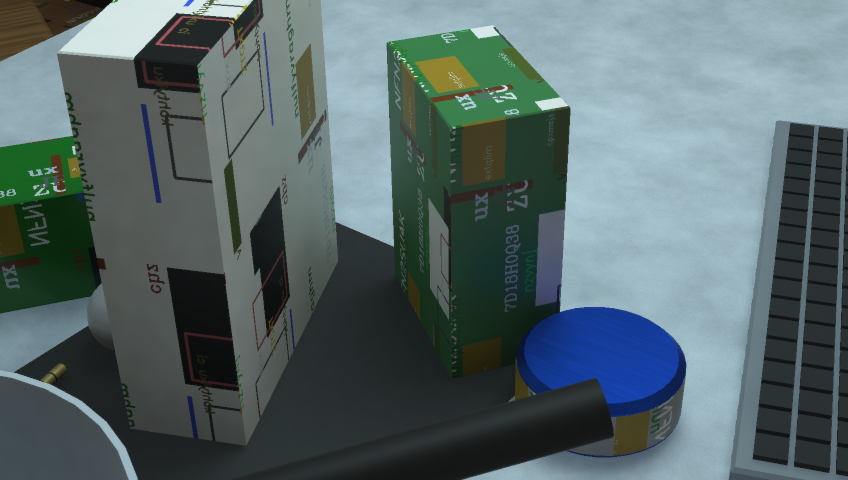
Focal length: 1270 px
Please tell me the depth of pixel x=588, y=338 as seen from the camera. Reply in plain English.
Around 64.4 centimeters.
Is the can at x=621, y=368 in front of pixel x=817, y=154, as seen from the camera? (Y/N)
Y
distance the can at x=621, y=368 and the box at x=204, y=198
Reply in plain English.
Roughly 22.1 centimeters.
